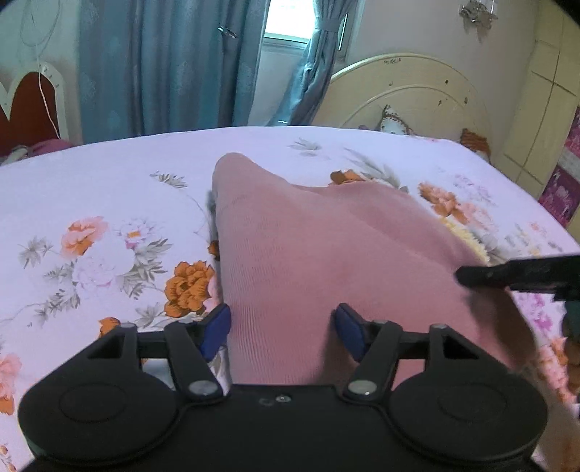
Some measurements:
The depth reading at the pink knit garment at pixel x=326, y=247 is 19 centimetres.
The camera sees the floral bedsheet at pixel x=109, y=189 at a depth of 28 centimetres.
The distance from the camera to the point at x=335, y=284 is 17 centimetres.
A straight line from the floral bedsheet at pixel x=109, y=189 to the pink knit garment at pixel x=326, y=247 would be 28 centimetres long.
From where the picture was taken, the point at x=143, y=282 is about 19 centimetres away.
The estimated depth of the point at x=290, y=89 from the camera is 120 centimetres.
